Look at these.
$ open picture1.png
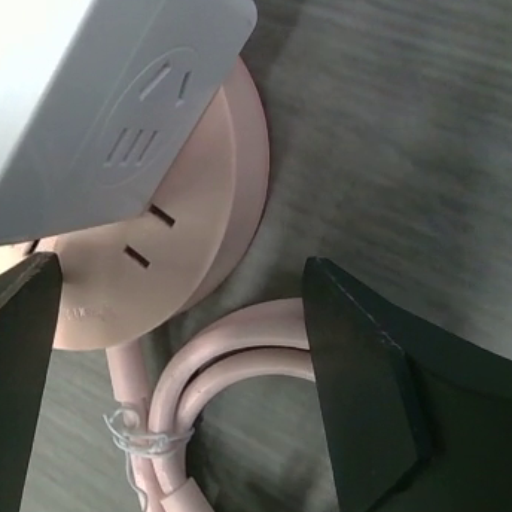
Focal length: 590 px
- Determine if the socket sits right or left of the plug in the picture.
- right
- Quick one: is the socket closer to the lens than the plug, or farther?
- farther
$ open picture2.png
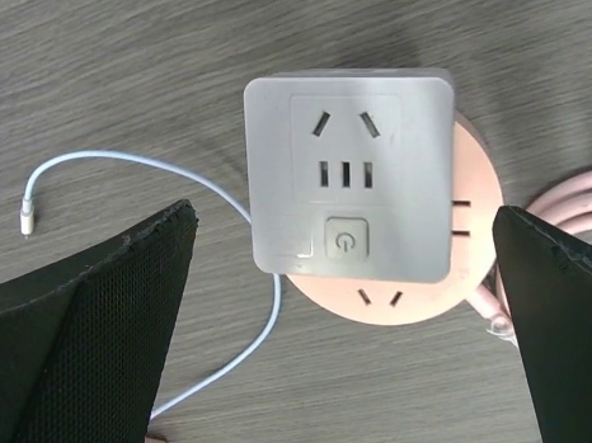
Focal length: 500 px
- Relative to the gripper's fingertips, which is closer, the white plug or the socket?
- the white plug
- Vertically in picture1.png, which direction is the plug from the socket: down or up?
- up
